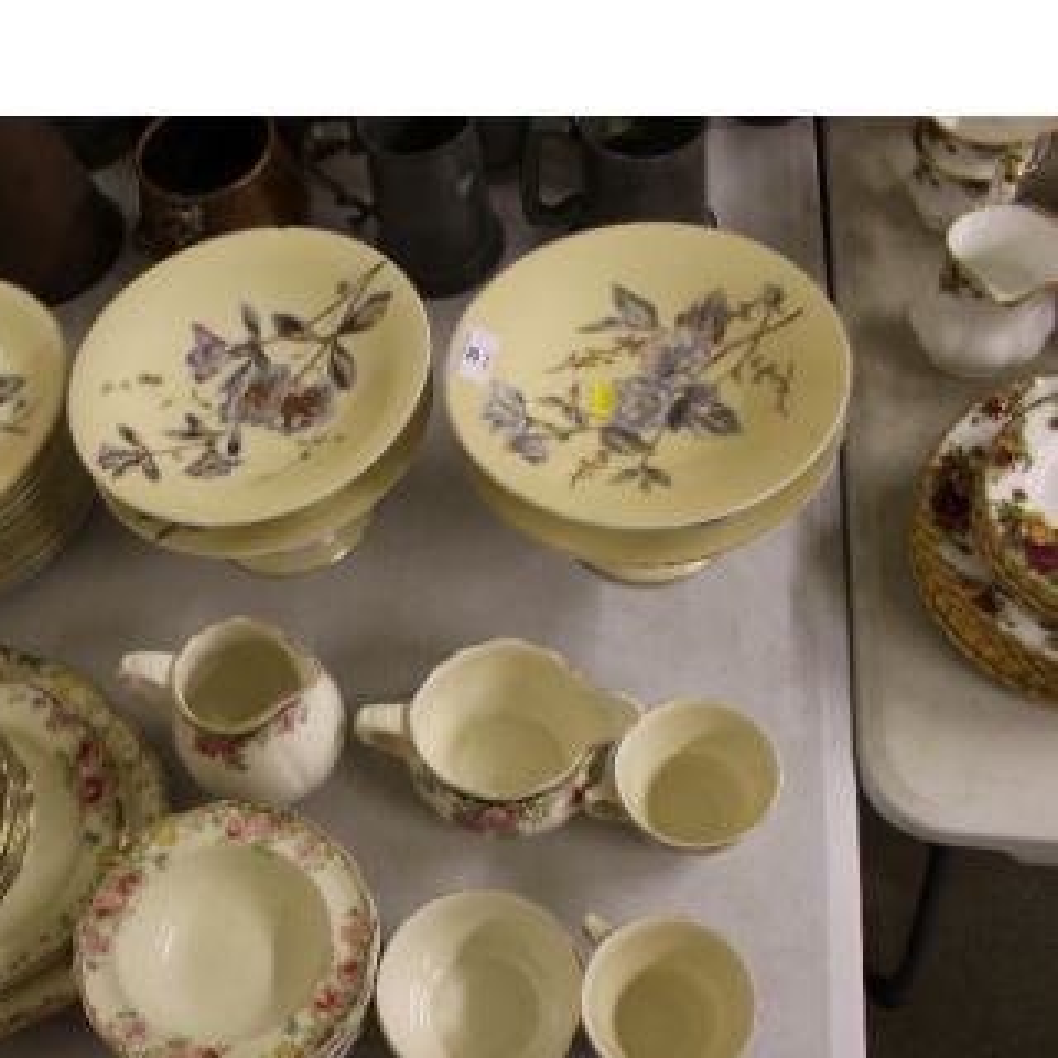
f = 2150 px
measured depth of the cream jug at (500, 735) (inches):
47.7
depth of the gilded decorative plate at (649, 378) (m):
1.264
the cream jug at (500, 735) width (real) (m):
0.149
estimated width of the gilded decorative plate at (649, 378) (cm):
23.3
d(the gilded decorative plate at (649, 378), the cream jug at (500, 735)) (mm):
233
